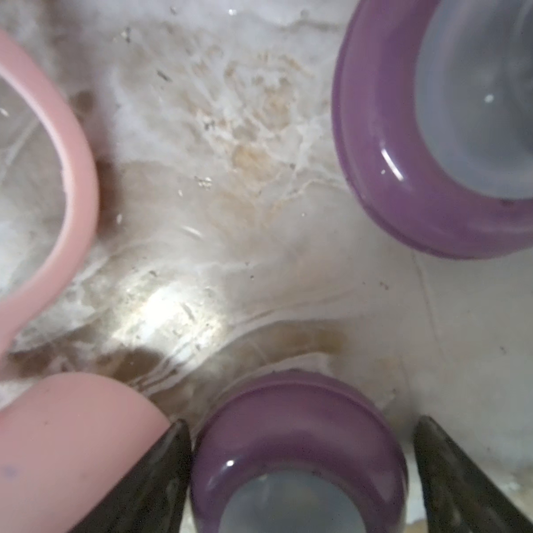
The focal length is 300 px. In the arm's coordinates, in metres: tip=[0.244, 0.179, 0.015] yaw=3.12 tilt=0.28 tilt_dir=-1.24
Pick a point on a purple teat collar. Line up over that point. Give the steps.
Purple teat collar: pixel (300, 407)
Spot straight below the gripper: (306, 435)
Error right in the picture: about 0.000 m
Error up in the picture: about 0.019 m
Picture right, in the arm's axes = (cos(yaw), sin(yaw)) = (cos(3.12), sin(3.12)) = (-1.000, 0.022)
Picture up, in the arm's axes = (-sin(yaw), cos(yaw)) = (-0.022, -1.000)
Move = error right * picture right + error up * picture up = 0.000 * (-1.000, 0.022) + 0.019 * (-0.022, -1.000) = (0.000, -0.019) m
Target = tip + move = (0.244, 0.179) + (0.000, -0.019) = (0.244, 0.160) m
Distance to move = sqrt(0.000^2 + (-0.019)^2) = 0.019 m
Lined up before the move (within 0.02 m)? 0.019 < 0.02, so yes
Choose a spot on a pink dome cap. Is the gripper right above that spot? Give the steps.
Pink dome cap: pixel (37, 451)
Spot straight below the gripper: (306, 435)
Error right in the picture: about -0.066 m
Error up in the picture: about 0.010 m, ignoring height (the point only appears below the landing spot because of the viewpoint)
Picture right, in the arm's axes = (cos(yaw), sin(yaw)) = (cos(3.12), sin(3.12)) = (-1.000, 0.022)
Picture up, in the arm's axes = (-sin(yaw), cos(yaw)) = (-0.022, -1.000)
Move = error right * picture right + error up * picture up = -0.066 * (-1.000, 0.022) + 0.010 * (-0.022, -1.000) = (0.066, -0.011) m
Target = tip + move = (0.244, 0.179) + (0.066, -0.011) = (0.310, 0.168) m
Distance to move = sqrt(0.066^2 + (-0.011)^2) = 0.067 m
Lined up (within 0.02 m)? 0.067 >= 0.02, so no
